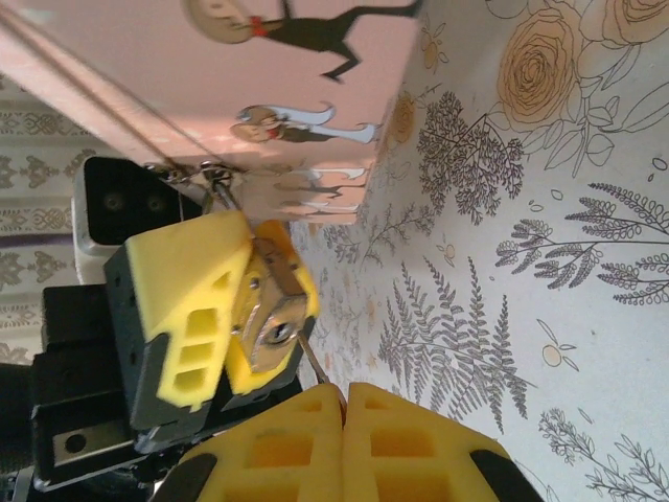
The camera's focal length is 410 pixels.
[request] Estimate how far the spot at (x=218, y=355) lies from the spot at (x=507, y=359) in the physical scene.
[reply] 11.8 centimeters
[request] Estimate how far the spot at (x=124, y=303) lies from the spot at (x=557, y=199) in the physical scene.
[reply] 14.7 centimeters
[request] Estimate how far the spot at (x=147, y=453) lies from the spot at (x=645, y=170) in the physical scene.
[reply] 18.1 centimeters
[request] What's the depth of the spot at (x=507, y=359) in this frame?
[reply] 17.1 centimeters
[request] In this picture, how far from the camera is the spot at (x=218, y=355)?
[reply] 12.7 centimeters
